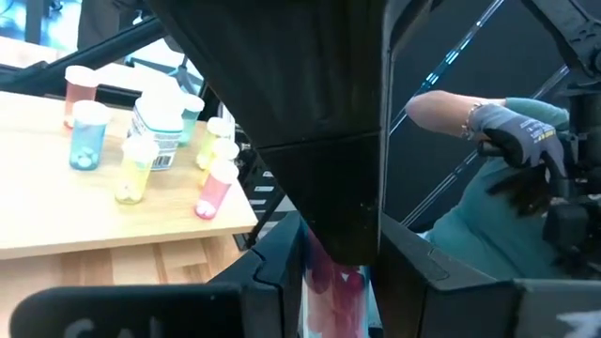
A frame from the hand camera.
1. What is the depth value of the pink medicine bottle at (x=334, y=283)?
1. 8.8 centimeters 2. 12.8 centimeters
1. 8.8 centimeters
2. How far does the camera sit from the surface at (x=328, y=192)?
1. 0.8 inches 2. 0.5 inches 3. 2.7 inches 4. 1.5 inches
3. 2.7 inches
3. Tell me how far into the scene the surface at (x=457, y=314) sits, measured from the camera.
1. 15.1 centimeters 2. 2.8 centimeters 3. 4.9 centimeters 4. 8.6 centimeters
3. 4.9 centimeters
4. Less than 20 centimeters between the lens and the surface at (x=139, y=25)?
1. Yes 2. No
2. No
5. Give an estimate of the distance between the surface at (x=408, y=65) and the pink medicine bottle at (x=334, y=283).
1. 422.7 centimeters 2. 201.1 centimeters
2. 201.1 centimeters
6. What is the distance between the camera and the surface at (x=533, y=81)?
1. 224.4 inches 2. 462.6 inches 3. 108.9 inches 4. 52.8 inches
4. 52.8 inches
